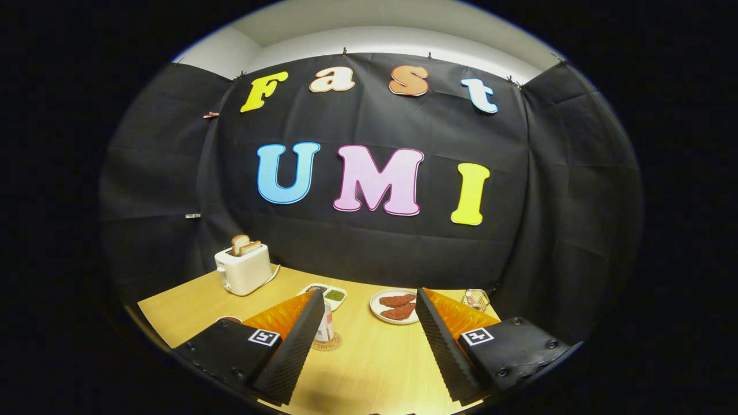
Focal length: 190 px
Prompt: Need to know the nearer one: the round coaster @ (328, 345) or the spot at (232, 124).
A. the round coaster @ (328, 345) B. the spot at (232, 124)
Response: A

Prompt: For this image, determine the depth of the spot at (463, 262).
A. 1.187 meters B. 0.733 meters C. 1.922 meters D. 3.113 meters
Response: B

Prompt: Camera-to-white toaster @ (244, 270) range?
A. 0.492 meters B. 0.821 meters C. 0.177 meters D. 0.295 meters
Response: A

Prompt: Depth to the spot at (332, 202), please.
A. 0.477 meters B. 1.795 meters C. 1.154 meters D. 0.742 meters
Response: D

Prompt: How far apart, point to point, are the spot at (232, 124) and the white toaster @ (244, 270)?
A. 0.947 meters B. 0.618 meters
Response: A

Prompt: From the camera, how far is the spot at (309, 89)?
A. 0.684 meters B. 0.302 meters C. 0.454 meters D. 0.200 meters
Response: A

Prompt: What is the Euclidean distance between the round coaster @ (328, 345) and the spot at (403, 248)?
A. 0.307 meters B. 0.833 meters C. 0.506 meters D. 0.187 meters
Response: C

